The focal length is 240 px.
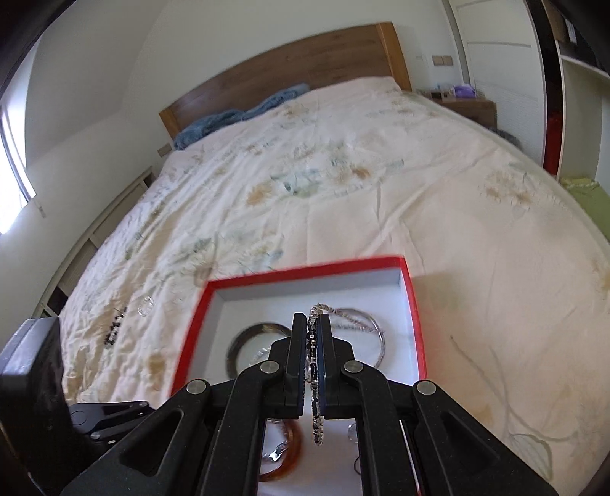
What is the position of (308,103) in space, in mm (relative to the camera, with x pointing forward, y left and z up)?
(994, 12, 788)

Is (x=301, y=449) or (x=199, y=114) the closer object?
(x=301, y=449)

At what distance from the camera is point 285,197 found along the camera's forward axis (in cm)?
40.0

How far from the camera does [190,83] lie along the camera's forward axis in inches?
48.63

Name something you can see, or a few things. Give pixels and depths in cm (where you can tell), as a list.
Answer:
- dark bead bracelet (114,330)
- headboard (290,69): 117.7 cm
- silver chain necklace (317,412)
- box (198,324): 21.8 cm

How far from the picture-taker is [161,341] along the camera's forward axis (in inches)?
10.20

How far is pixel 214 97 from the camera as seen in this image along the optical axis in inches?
51.72

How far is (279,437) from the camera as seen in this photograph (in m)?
0.148

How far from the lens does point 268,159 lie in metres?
0.602

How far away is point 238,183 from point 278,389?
55.6cm

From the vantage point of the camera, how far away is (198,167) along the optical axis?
910 mm

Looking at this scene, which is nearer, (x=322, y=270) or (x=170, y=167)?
(x=322, y=270)

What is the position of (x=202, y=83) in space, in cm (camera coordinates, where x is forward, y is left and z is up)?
(123.4, 80.6, 130.8)

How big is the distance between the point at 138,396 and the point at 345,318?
0.290 meters

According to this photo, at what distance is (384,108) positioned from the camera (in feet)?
2.362

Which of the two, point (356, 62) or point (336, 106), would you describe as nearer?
point (336, 106)

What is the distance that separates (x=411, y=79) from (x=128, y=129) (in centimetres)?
242.5

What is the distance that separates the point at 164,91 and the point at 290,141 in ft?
5.247
